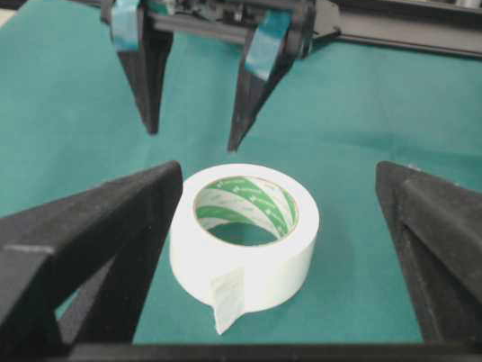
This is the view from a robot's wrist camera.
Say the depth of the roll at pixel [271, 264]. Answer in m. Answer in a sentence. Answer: The estimated depth of the roll at pixel [271, 264] from the camera is 0.390 m.
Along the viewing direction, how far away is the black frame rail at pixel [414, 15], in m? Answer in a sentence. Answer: From where the picture was taken, the black frame rail at pixel [414, 15] is about 0.935 m away.
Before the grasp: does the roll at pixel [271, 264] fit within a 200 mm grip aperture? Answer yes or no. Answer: yes
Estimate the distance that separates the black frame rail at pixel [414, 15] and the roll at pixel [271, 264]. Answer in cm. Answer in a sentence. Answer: A straight line from the black frame rail at pixel [414, 15] to the roll at pixel [271, 264] would be 65.7 cm long.
